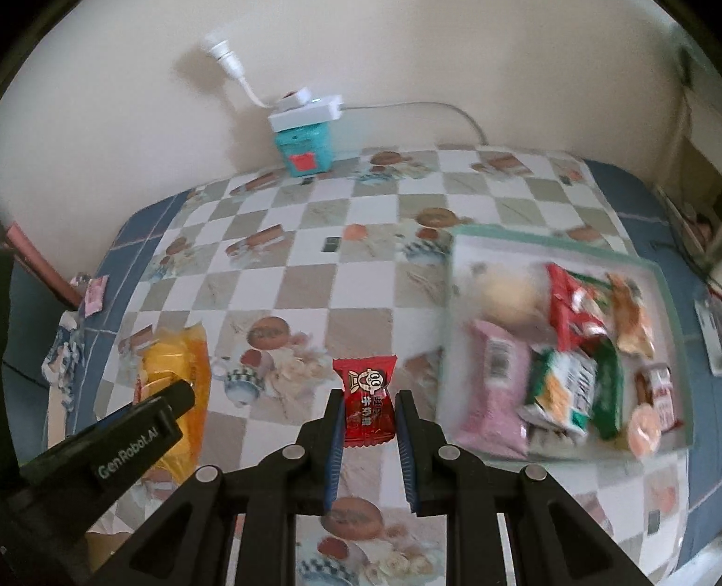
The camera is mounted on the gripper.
Operator: Could you check if the teal box at pixel (x=306, y=149) is closer to the camera than 70 centimeters? (yes/no)
Robot: Yes
Operator: Could you check if the green-rimmed tray at pixel (x=460, y=254) is closer to the camera than 57 centimeters? (yes/no)
Robot: Yes
Operator: Could you check if the spot at (x=579, y=338) is closer to the camera than 30 centimeters? (yes/no)
Robot: Yes
Operator: Could you check if the red candy at pixel (x=368, y=399) is closer to the camera than 20 centimeters? (yes/no)
Robot: Yes
Operator: Could you check if the spot at (x=147, y=229) is closer to the camera than 90 centimeters? (yes/no)
Robot: Yes
